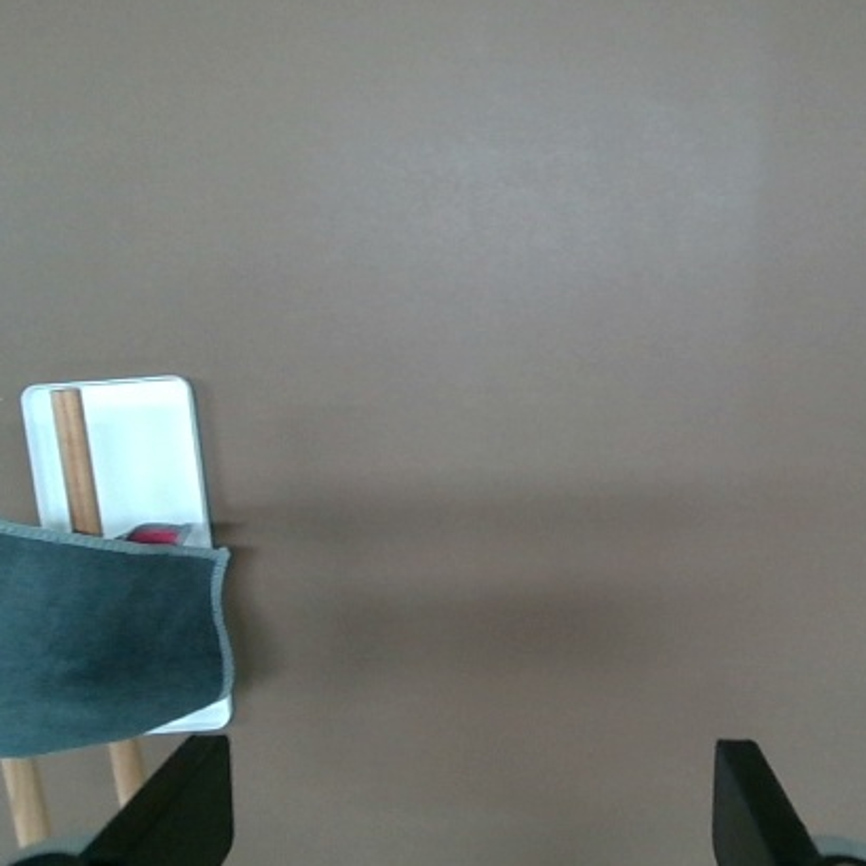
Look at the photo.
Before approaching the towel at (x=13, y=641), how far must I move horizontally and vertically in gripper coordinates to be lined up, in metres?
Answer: The gripper should go 0.247 m to the left and 0.058 m down.
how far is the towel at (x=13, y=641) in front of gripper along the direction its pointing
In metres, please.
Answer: 0.234 m ahead.
